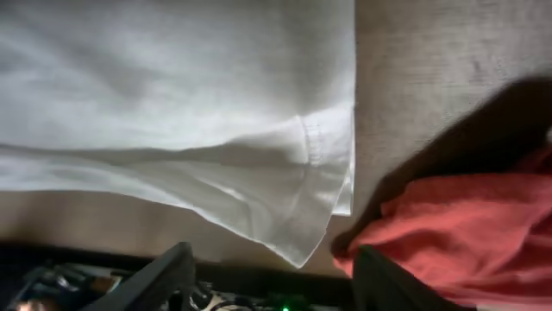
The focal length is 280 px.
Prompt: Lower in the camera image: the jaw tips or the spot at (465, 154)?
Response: the jaw tips

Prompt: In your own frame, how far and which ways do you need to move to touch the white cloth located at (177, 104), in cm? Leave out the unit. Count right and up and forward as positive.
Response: (-4.6, +3.8, +5.7)

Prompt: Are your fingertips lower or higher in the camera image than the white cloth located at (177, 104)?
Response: lower

